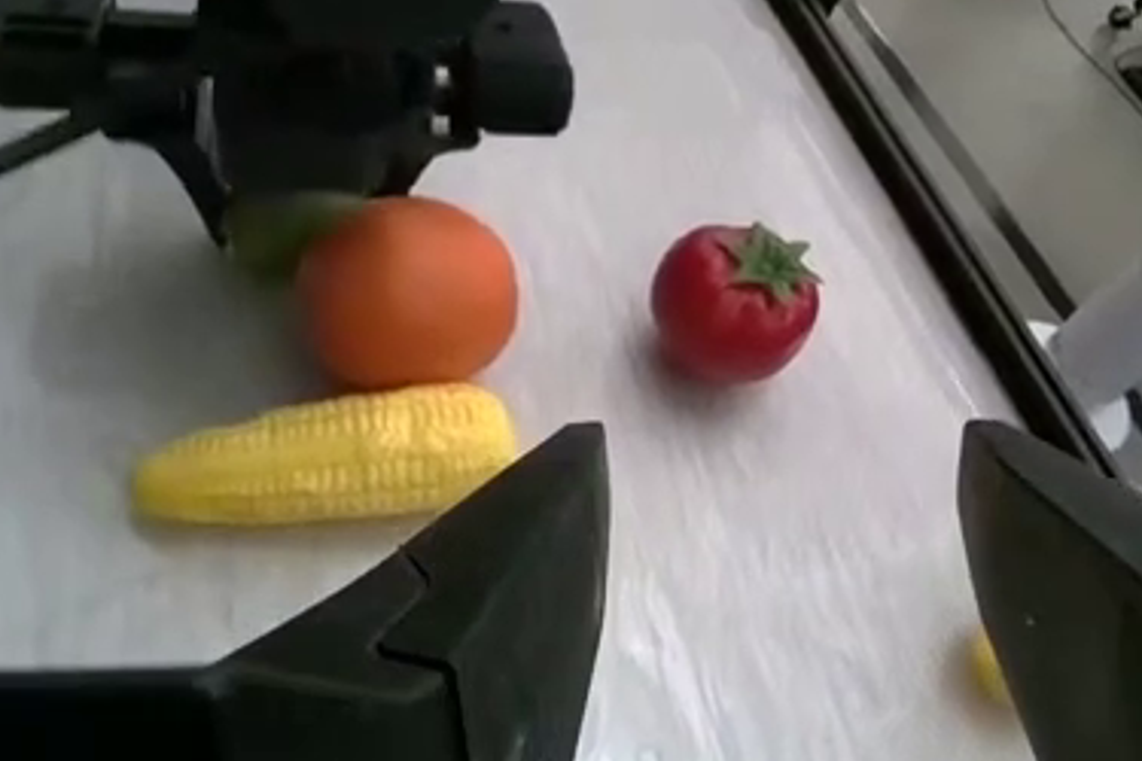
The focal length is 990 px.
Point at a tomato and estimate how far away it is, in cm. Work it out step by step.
Position in the image: (735, 296)
Edge pixels: (653, 302), (817, 302)
Span in the image = 817 - 653 = 164 px
Real span ≈ 6.9 cm
Depth = focal length * real span / span in the image = 990 * 6.9 / 164 = 41.7 cm
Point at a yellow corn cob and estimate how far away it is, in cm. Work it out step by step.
Position in the image: (391, 452)
Edge pixels: (136, 484), (514, 437)
Span in the image = sqrt((514 - 136)^2 + (484 - 437)^2) = 381 px
Real span ≈ 11.6 cm
Depth = focal length * real span / span in the image = 990 * 11.6 / 381 = 30.1 cm
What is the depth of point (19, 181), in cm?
37.7
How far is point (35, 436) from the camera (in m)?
0.32
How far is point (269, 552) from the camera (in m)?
0.33
